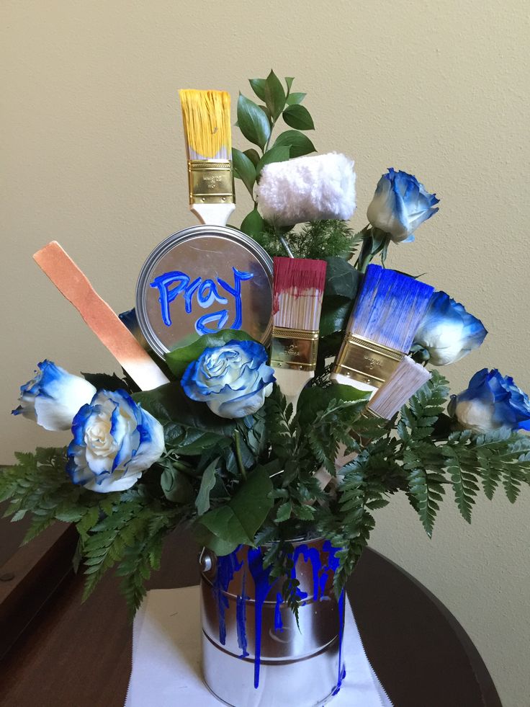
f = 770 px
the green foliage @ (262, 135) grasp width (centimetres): 10
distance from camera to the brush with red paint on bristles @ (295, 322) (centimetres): 83
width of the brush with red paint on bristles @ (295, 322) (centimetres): 5
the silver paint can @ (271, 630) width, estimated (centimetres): 17
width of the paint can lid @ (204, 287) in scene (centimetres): 16
